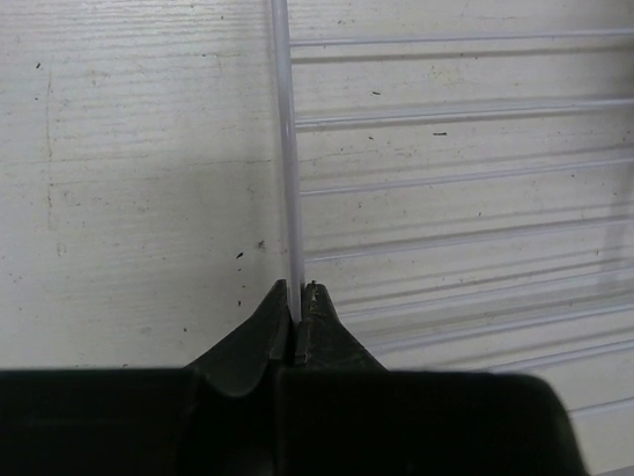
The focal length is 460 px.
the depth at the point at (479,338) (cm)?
26.7 centimeters from the camera.
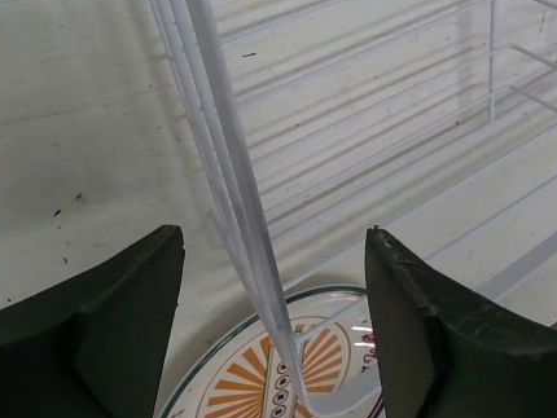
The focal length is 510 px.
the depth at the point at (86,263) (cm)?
24.8 centimeters from the camera.
